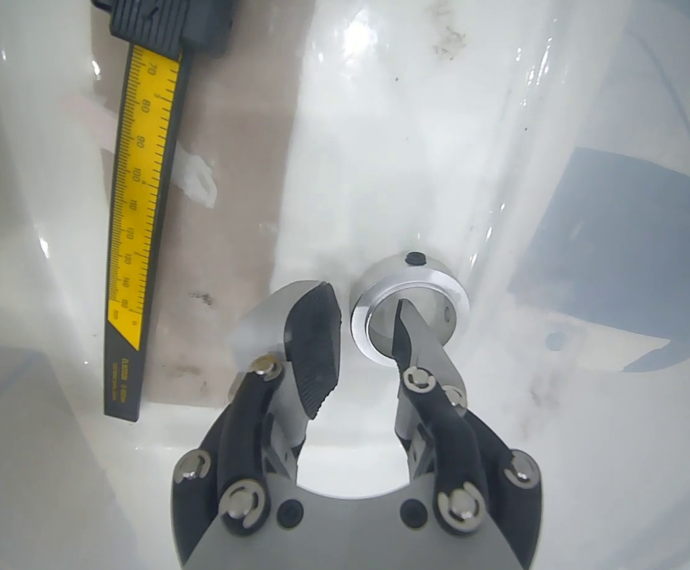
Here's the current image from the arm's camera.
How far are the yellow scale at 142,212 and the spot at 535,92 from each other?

0.134 m

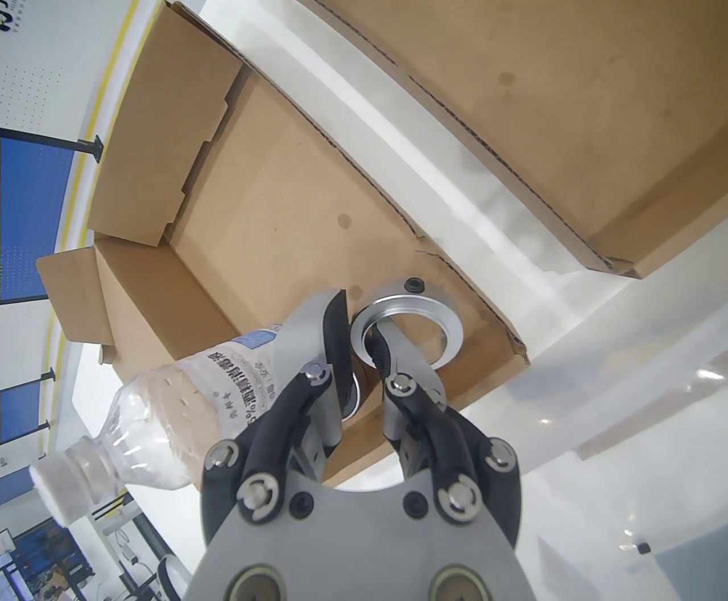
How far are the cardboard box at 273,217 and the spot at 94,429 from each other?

0.651 m

